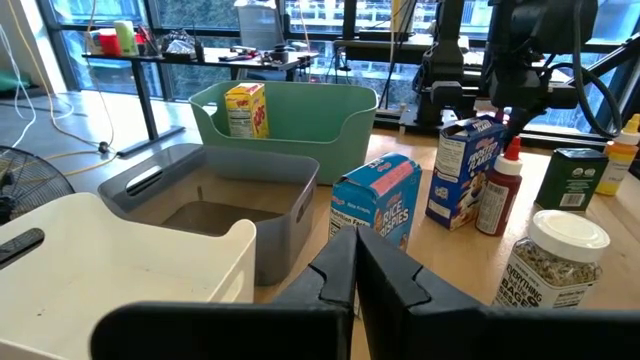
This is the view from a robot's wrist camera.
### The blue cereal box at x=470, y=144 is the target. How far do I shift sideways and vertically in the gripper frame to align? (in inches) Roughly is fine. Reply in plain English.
The alignment correction needed for the blue cereal box at x=470, y=144 in the gripper's frame is 6 inches right and 1 inch down.

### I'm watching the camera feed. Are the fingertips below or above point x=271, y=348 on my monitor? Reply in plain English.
The fingertips appear above point x=271, y=348 in the image.

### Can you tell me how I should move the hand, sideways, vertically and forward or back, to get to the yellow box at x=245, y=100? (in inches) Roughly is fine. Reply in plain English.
Move the gripper 5 inches left, 0 inches up and 16 inches forward.

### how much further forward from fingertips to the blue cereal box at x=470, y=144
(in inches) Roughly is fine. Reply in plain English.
Still 10 inches.

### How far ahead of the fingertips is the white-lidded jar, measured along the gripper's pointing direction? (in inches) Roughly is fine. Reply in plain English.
About 3 inches along the axis.

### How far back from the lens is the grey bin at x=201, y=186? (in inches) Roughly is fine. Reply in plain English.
I'd estimate 17 inches.

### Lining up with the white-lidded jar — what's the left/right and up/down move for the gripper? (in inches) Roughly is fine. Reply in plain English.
6 inches right and 3 inches down should do it.

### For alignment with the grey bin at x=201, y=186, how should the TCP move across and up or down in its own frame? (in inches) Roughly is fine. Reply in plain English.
The sideways and vertical offset from the gripper's axis to the grey bin at x=201, y=186 is 7 inches left and 4 inches down.

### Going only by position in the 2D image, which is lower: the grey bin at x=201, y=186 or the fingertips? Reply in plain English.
In the 2D image, the fingertips appear lower than the grey bin at x=201, y=186.

